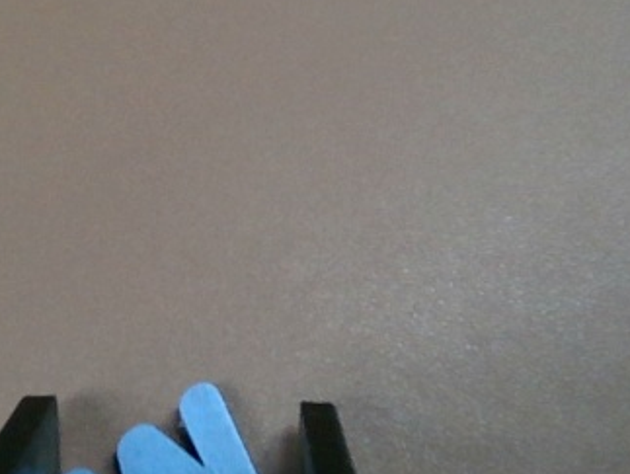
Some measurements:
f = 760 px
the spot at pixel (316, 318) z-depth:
0.174 meters
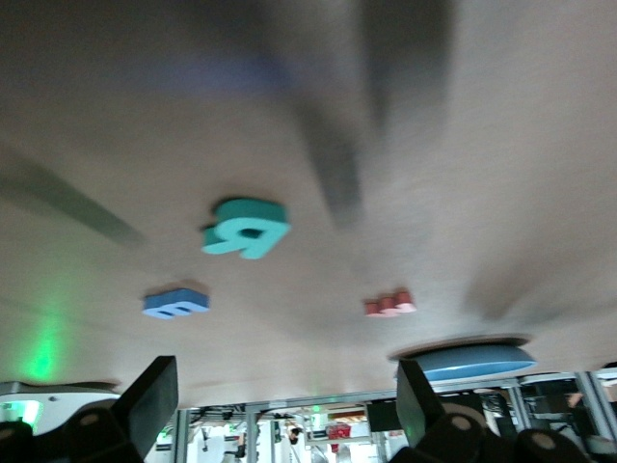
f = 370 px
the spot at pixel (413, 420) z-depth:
0.126 meters
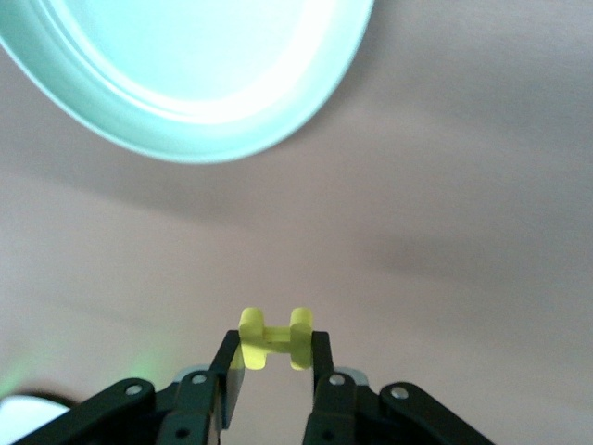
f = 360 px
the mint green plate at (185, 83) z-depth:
0.210 meters
